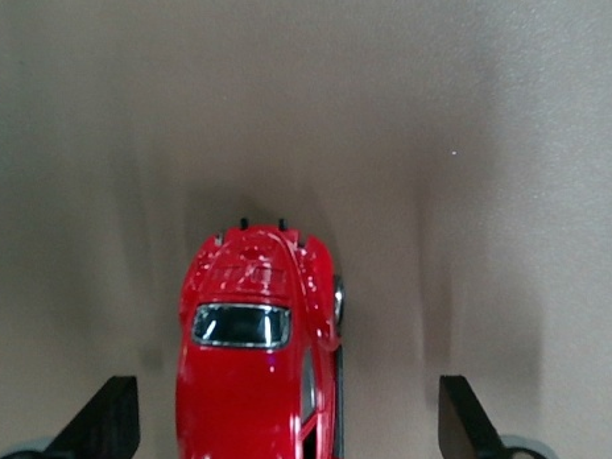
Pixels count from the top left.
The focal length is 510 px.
How far vertically does the toy near x=255, y=380 sit from the gripper's forward line, in the gripper's own frame?
up 0.020 metres
Which side of the fingers is the toy near x=255, y=380 on, and how far over?
left 0.006 metres
What distance separates the toy near x=255, y=380 from the camera?
approx. 0.124 metres
